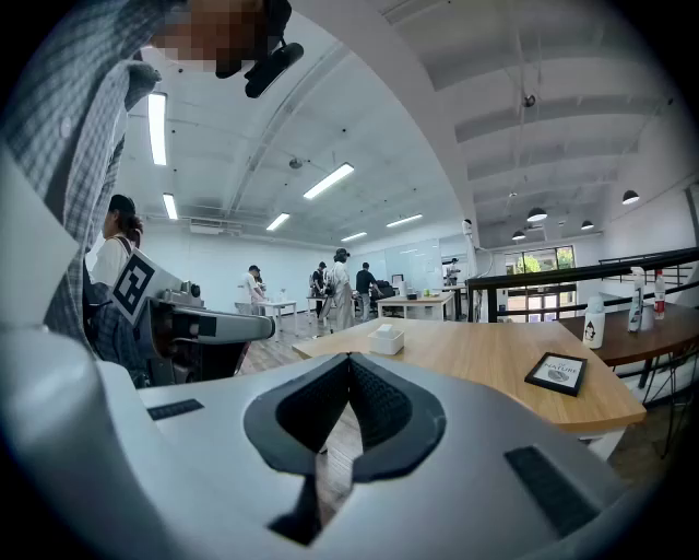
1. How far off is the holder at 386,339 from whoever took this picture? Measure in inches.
Around 24in.
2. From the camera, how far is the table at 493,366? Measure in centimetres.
Around 39cm.
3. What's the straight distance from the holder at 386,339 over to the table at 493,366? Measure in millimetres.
Around 391mm.
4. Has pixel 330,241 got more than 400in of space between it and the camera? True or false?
False.
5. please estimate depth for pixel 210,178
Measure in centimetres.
Around 262cm.
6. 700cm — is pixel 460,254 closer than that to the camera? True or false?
True.
